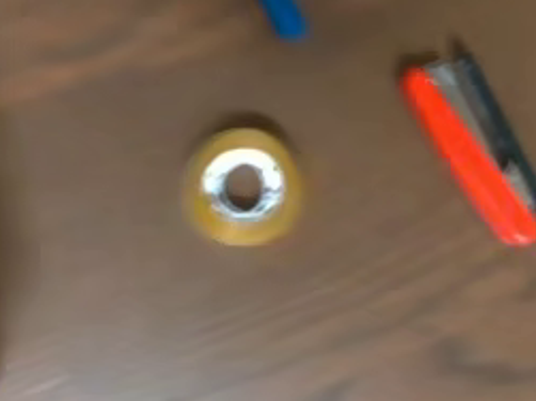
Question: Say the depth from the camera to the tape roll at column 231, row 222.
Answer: About 33.3 cm from the camera.

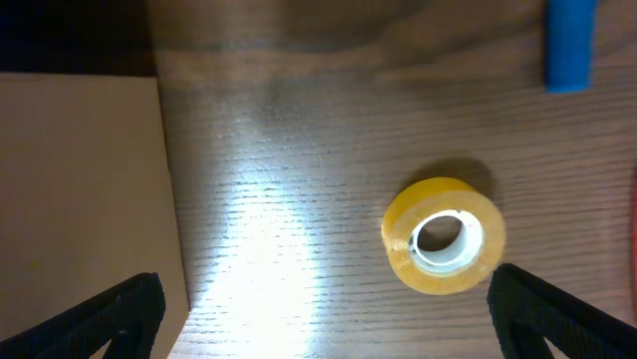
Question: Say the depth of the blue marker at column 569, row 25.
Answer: About 12.8 cm from the camera.

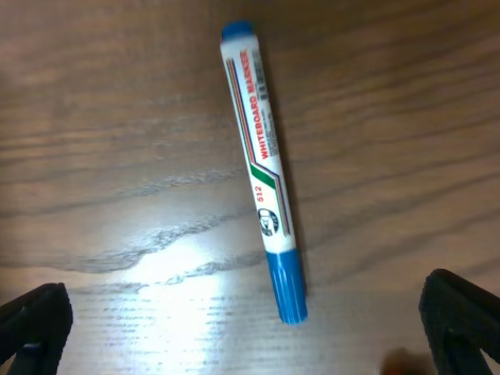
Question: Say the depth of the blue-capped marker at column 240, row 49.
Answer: About 13.8 cm from the camera.

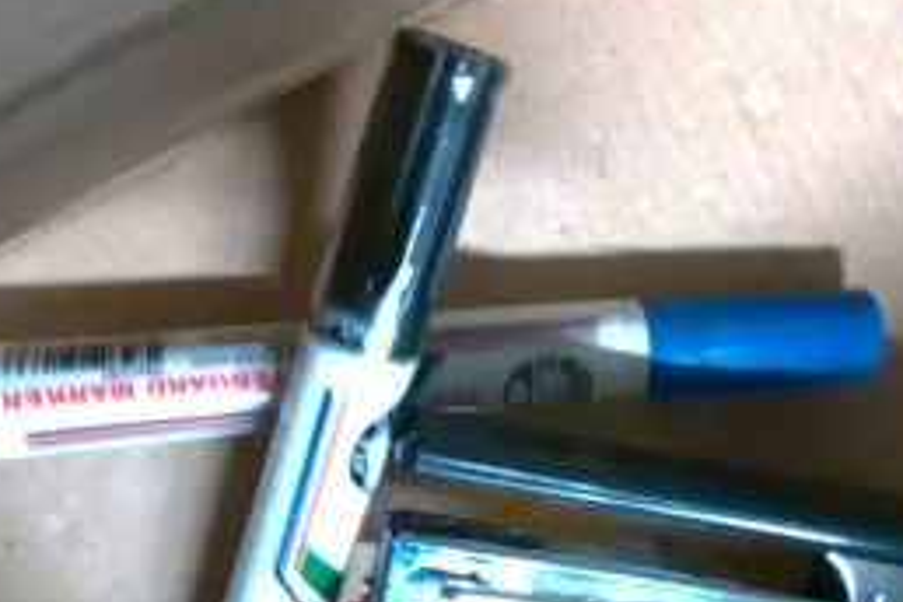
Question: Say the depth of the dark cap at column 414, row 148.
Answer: About 12.7 cm from the camera.

